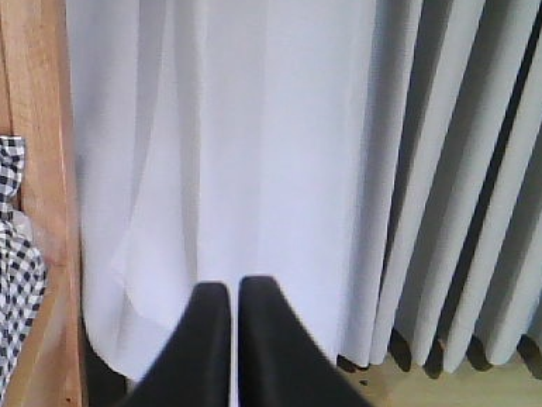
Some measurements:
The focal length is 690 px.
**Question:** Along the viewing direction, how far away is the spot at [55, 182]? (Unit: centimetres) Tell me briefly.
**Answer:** 89.2 cm from the camera.

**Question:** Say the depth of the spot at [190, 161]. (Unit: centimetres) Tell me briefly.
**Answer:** 95.0 cm or so.

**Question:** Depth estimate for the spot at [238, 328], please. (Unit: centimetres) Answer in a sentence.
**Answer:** The camera is 10.4 cm from the spot at [238, 328].

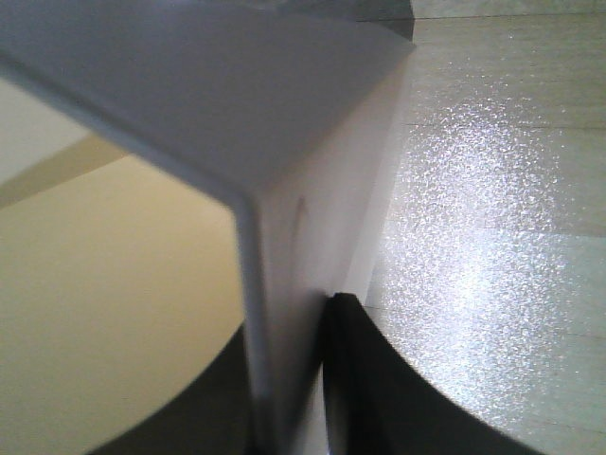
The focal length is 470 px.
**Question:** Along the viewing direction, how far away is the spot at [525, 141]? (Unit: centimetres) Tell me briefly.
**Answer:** 58.9 cm from the camera.

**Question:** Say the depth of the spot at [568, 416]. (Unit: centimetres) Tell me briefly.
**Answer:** 61.5 cm or so.

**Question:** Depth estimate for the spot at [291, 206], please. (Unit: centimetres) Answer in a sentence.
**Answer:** The camera is 6.5 cm from the spot at [291, 206].

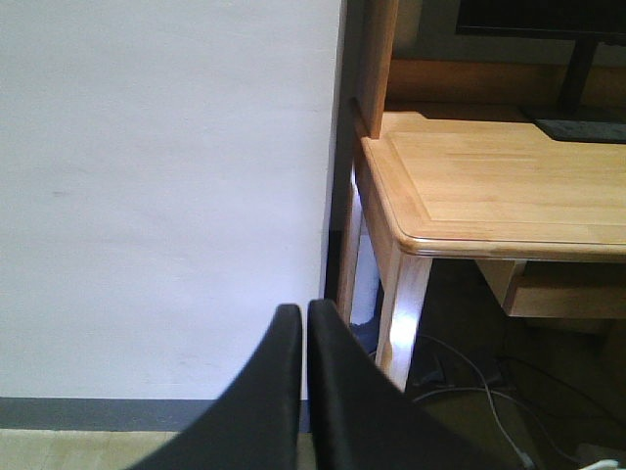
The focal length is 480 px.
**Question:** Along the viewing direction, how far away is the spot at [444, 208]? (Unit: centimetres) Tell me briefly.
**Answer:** 59.5 cm from the camera.

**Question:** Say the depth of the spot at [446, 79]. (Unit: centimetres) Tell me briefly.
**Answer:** 96.1 cm or so.

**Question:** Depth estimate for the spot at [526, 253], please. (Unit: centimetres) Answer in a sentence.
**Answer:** The camera is 53.9 cm from the spot at [526, 253].

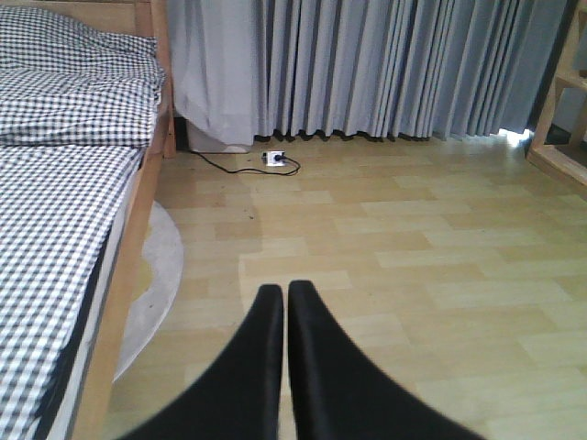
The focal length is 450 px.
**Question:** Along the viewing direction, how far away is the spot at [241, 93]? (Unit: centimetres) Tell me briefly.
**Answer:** 231.1 cm from the camera.

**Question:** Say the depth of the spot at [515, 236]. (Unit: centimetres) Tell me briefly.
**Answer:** 190.4 cm or so.

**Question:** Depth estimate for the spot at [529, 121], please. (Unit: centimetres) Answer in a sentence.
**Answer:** The camera is 279.7 cm from the spot at [529, 121].

